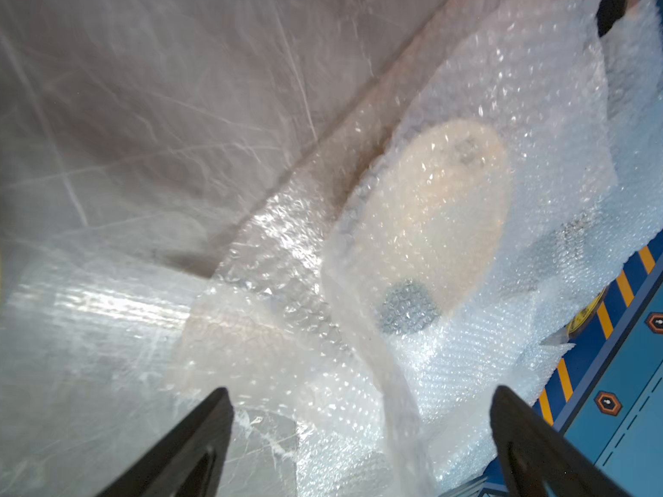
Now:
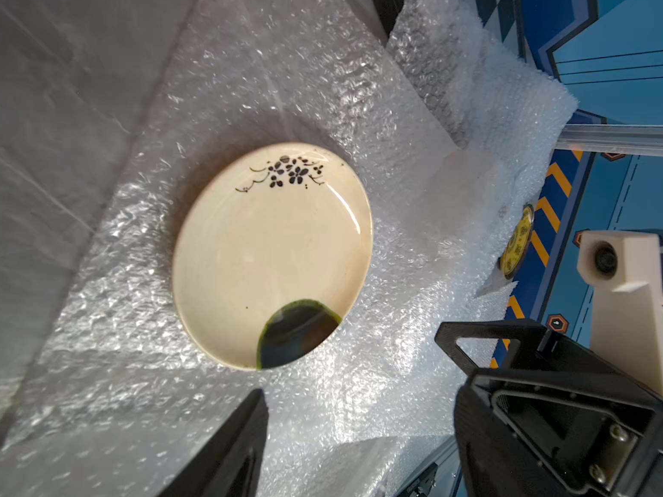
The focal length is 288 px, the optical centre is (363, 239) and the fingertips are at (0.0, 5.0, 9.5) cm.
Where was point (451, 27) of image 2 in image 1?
[641, 61]
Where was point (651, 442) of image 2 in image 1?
out of view
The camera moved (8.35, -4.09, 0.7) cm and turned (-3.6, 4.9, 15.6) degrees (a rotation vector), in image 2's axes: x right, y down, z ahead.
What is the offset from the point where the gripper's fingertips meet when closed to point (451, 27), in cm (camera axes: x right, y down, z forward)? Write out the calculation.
Same point in image 1: (641, 61)
Lens distortion: small
With the camera's turn undone = (641, 61) rotated by (3.6, -4.9, -15.6) degrees = (552, -16)
Parallax in x = 552 - 451 = 101 px
Pixels from centre = 552 - 363 = 189 px
Depth = (focal length · move right - pixels from centre · move ahead) / parallax = (288 · 8.35 - 189 · 0.7) / 101 = (2404.8 - 132.3) / 101 = 2272.5 / 101 = 22.5 cm
Right of the camera ≈ 6.9 cm
Down from the camera ≈ -15.5 cm
From the fingertips = (right, down, depth) - fingertips = (6.9, -15.5, 22.5) - (0.0, 5.0, 9.5) = (6.9, -20.5, 13.0) cm
Between the fingers? no
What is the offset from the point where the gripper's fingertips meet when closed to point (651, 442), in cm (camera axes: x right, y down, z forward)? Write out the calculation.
Same point in image 1: out of view, so can't triangulate
Estimated depth ≈ 12.8 cm
Right of the camera ≈ 12.8 cm
Down from the camera ≈ 8.5 cm
From the fingertips = (right, down, depth) - fingertips = (12.8, 8.5, 12.8) - (0.0, 5.0, 9.5) = (12.8, 3.5, 3.3) cm
Between the fingers? no
